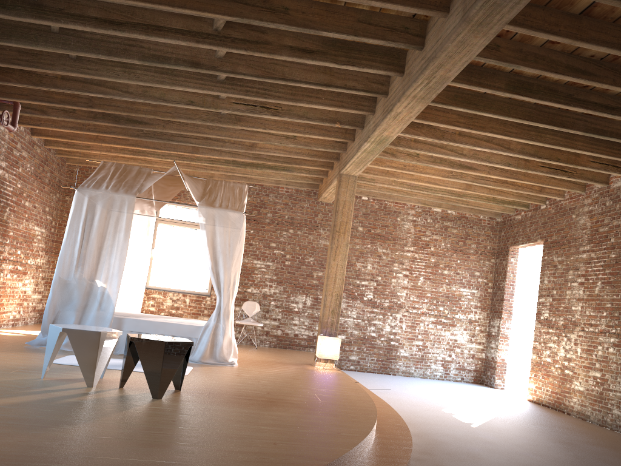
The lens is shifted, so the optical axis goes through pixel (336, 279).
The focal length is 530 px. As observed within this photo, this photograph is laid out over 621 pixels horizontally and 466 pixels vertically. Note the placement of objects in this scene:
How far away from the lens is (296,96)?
6395 mm

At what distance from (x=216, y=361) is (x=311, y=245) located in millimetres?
4505

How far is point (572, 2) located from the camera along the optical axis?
14.2 ft

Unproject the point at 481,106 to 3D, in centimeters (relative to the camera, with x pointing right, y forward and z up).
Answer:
(167, 619, 200)

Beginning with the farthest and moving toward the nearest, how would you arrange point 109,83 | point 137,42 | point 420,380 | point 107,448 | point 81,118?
1. point 420,380
2. point 81,118
3. point 109,83
4. point 137,42
5. point 107,448

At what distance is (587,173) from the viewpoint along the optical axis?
8.39 metres

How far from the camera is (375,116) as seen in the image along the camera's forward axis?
6.55m

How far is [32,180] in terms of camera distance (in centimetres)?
885

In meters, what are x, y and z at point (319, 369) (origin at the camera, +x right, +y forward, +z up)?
(-0.27, 8.15, -1.37)

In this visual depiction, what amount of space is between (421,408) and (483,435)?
1.49 metres

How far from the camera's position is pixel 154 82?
20.0 feet

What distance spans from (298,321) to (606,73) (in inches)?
290

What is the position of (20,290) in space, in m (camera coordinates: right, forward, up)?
(-5.32, 9.00, -0.20)

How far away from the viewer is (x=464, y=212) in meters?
11.8

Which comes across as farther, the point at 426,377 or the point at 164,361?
the point at 426,377

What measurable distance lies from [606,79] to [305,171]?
5747 mm

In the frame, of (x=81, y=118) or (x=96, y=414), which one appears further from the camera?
(x=81, y=118)

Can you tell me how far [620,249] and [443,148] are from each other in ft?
10.0

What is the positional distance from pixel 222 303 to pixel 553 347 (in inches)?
227

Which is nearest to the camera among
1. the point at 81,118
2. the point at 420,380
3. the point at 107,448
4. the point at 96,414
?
the point at 107,448

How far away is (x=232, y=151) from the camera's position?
9135 mm

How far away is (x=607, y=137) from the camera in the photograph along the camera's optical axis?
255 inches

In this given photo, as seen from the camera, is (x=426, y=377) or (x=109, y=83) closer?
(x=109, y=83)
